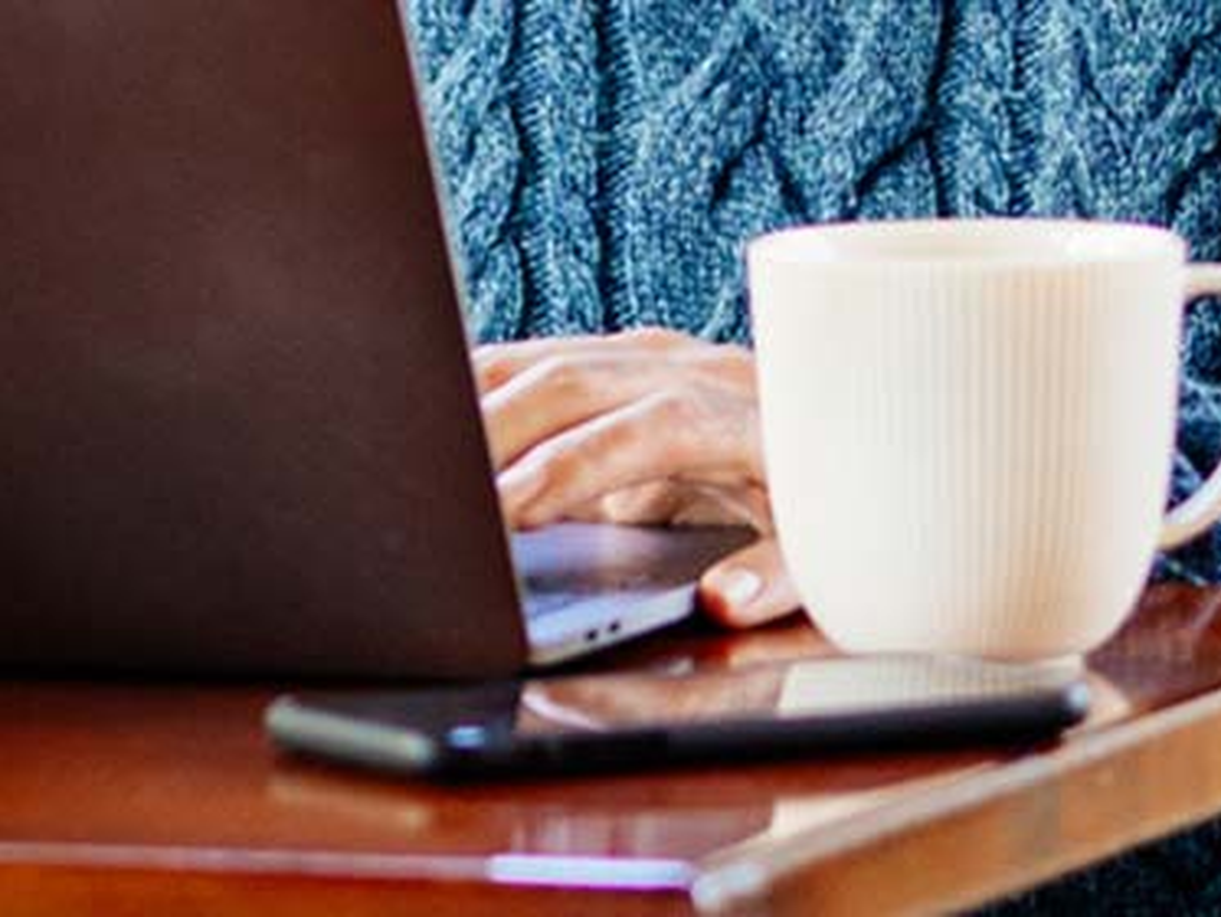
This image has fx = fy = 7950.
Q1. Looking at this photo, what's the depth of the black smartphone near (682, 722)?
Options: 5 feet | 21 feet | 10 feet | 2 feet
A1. 5 feet

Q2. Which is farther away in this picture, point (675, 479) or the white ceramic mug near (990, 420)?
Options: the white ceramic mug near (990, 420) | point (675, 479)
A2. point (675, 479)

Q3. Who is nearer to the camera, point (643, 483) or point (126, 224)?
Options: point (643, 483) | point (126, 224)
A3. point (126, 224)

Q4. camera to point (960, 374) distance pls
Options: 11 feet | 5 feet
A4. 5 feet

